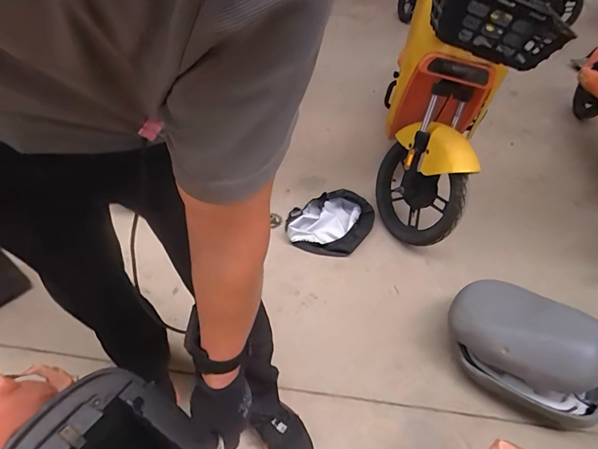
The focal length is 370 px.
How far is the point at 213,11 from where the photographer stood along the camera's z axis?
0.570 ft

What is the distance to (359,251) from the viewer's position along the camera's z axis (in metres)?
1.348

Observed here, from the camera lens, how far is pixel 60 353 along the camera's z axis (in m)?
1.177

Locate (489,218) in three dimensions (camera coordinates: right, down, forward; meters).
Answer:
(0.809, -0.025, 1.523)

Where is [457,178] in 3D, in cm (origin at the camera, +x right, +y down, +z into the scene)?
(50.4, -14.6, 114.2)

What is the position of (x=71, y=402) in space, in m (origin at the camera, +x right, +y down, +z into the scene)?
(-0.387, 0.304, 0.673)

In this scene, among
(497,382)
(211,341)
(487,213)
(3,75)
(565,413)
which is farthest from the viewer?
(487,213)

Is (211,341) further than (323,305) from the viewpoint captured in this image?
No

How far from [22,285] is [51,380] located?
0.550m

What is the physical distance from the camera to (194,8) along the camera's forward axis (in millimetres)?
178

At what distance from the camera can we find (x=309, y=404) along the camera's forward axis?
971mm

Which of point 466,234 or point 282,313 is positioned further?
point 466,234

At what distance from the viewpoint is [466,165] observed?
1091 mm

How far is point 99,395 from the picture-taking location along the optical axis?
0.684 m

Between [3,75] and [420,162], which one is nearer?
[3,75]

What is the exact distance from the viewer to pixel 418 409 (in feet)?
3.094

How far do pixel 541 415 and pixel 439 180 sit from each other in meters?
0.732

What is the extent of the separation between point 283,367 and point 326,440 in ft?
0.680

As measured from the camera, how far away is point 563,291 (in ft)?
4.094

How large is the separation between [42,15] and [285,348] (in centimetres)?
96.1

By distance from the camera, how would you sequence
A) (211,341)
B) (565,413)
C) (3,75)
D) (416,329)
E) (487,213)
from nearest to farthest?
(3,75) < (211,341) < (565,413) < (416,329) < (487,213)

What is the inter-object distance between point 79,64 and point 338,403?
3.138 feet

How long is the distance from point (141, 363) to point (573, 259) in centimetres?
143.7
